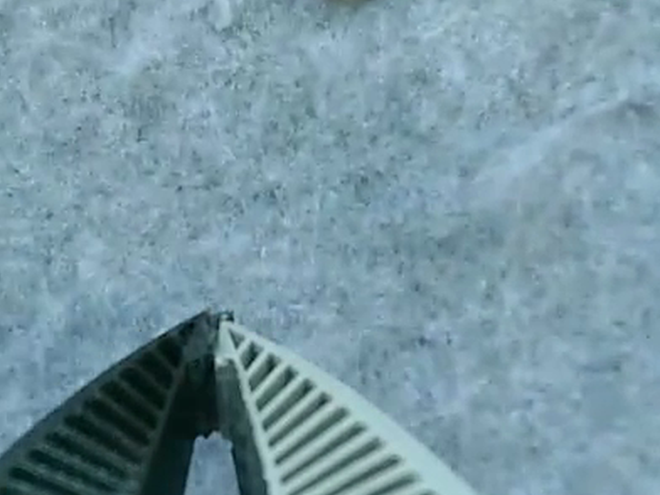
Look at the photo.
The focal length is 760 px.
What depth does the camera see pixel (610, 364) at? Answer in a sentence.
Relative to the camera, pixel (610, 364) sits at a depth of 0.125 metres.
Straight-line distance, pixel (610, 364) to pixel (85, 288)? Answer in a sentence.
Pixel (610, 364) and pixel (85, 288) are 0.089 metres apart.
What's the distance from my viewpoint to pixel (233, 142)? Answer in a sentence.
The camera is separated from pixel (233, 142) by 0.133 metres.
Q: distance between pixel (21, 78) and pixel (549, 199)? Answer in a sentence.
From pixel (21, 78) to pixel (549, 199) it is 0.097 metres.
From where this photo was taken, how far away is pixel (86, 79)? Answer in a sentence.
Pixel (86, 79) is at a depth of 0.136 metres.
